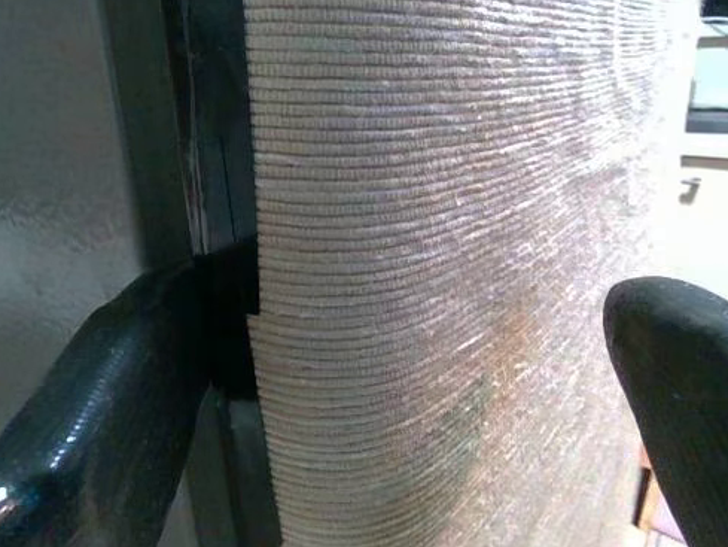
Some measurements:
When you look at this picture and think about how far things are from the camera, which would you say is nearer, the point at (119, 228) or the point at (554, 355)? Use a full sentence. Looking at the point at (119, 228) and the point at (554, 355), the camera sits closer to the point at (119, 228).
When you look at this picture and think about how far things are from the camera, which would you say is nearer, the point at (255, 210) or the point at (58, 267)? Use a full sentence. Looking at the point at (255, 210) and the point at (58, 267), the camera sits closer to the point at (255, 210).
Tell me the distance from the viewpoint to the point at (243, 377). Use a full sentence. Relative to the camera, the point at (243, 377) sits at a depth of 3.5 inches.
The point at (243, 343) — depth? Use a full sentence. The camera is separated from the point at (243, 343) by 3.4 inches.
Looking at this photo, what's the depth of the point at (559, 5)? Use a full sentence. From where the picture was taken, the point at (559, 5) is about 3.9 inches away.
